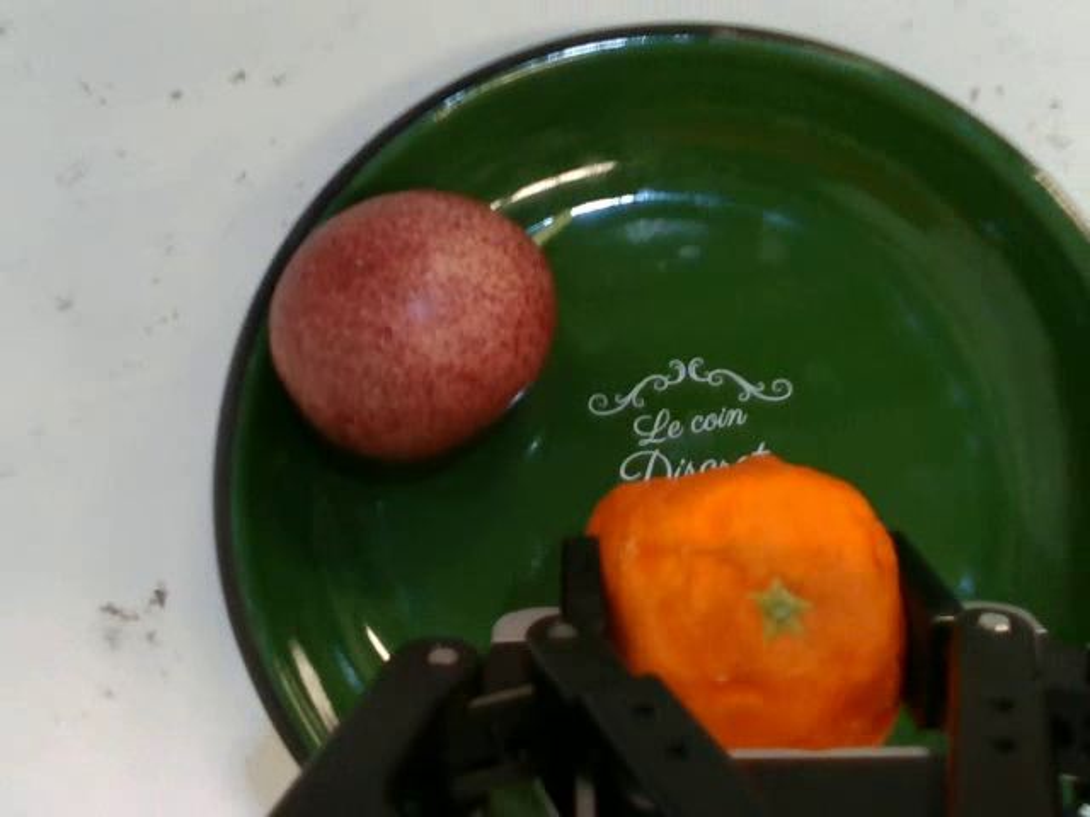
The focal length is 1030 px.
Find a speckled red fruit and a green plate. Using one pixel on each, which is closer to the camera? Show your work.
Speckled red fruit: pixel (414, 310), depth ≈ 21.9 cm
Green plate: pixel (814, 271), depth ≈ 28.3 cm
Depths: 21.9 < 28.3
Closer: speckled red fruit
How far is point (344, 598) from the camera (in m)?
0.254
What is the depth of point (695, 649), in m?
0.155
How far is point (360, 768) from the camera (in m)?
0.110
